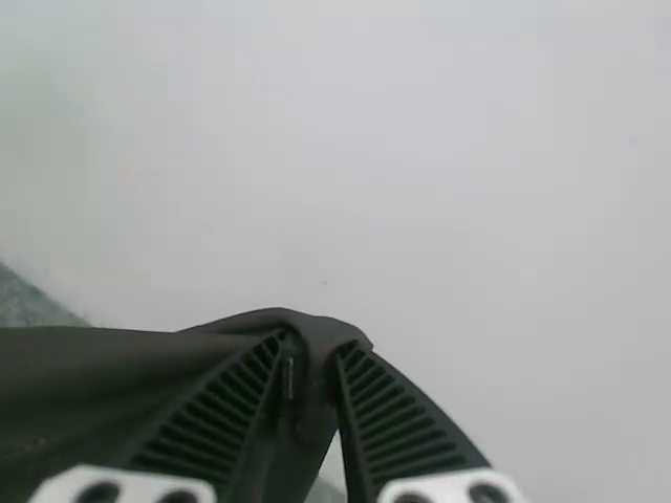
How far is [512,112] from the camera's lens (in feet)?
0.857

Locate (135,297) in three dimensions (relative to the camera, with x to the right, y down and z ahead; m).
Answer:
(-0.132, 0.028, 0.297)

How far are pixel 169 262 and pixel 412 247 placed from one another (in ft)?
0.481

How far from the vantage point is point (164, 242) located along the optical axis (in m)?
0.283

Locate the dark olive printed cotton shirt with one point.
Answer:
(94,363)

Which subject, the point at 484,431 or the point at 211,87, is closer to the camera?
the point at 211,87

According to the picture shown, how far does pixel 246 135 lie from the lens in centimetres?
27.4

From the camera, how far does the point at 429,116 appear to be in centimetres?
26.7

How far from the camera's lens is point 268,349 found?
11.8 centimetres

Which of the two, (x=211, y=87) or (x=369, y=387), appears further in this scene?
(x=211, y=87)

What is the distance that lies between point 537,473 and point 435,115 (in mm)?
275

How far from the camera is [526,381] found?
306mm

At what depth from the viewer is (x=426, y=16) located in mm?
251

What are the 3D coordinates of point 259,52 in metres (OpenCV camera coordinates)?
(-0.049, -0.112, 0.267)

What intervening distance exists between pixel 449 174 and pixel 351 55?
86mm

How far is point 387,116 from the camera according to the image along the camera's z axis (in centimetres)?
26.9

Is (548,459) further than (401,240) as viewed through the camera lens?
Yes
